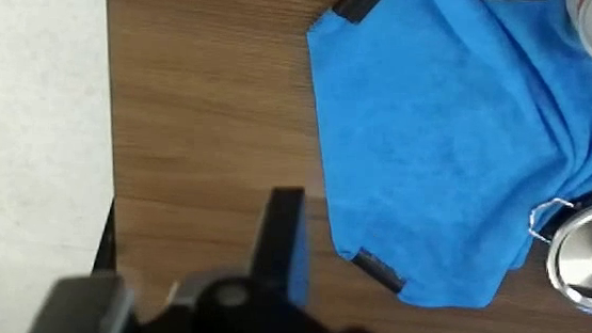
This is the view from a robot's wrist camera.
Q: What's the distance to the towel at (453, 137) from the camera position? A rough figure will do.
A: 58 cm
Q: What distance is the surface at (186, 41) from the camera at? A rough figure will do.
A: 59 cm
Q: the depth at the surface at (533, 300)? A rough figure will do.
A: 66 cm
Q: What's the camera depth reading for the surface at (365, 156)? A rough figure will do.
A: 61 cm
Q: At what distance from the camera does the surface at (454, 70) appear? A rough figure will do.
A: 56 cm
